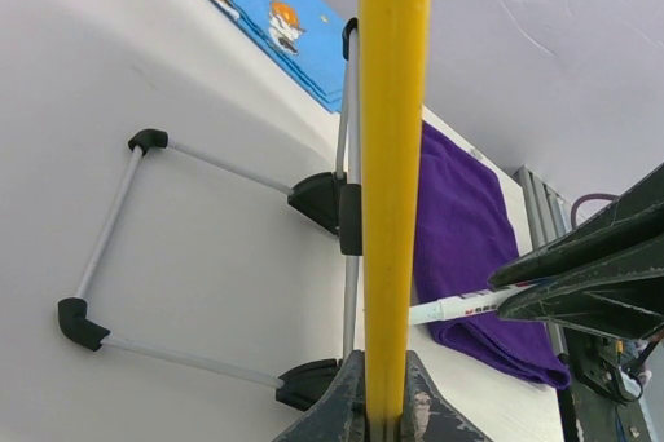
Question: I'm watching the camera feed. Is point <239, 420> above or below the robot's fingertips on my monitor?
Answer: below

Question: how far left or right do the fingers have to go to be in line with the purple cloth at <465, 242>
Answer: 6.8 centimeters to the right

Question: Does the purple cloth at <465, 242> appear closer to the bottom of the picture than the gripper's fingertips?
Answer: no

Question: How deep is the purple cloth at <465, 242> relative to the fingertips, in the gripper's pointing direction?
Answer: 26.2 centimeters

